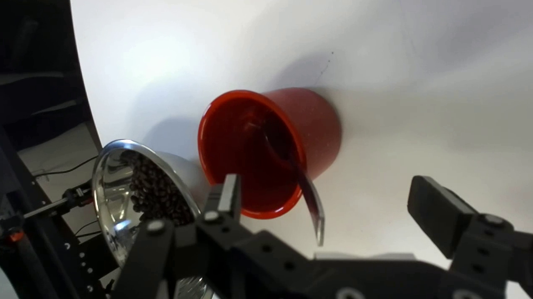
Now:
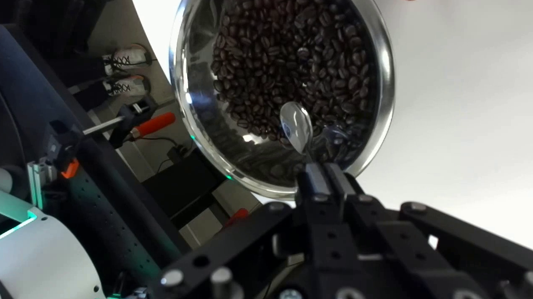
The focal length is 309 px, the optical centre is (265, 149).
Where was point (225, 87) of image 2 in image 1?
[139, 202]
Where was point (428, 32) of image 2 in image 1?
hidden
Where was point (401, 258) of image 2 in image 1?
on the gripper
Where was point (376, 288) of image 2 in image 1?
on the gripper
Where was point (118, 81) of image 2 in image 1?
hidden
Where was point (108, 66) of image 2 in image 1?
hidden
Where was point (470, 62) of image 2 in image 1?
[299, 236]
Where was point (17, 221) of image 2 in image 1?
out of view
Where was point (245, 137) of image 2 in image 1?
hidden
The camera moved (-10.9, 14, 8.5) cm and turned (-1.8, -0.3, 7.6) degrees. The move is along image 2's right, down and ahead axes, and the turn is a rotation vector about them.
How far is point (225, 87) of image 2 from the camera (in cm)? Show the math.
Match in image 1: (139, 202)
Lens distortion: small
Without the rotation = (139, 202) rotated by (1.8, 0.3, -7.6) degrees = (149, 208)
Disparity in y = 208 - 87 = 121 px
Pixels from centre = 208 - 149 = 59 px
Depth = (focal length * move down - pixels from centre * move ahead) / disparity = (309 * 14 - 59 * 8.5) / 121 = (4326 - 501.5) / 121 = 3824.5 / 121 = 31.6 cm
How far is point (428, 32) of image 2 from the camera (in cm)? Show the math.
Match in image 1: hidden, so can't triangulate
Depth ≈ 24.1 cm
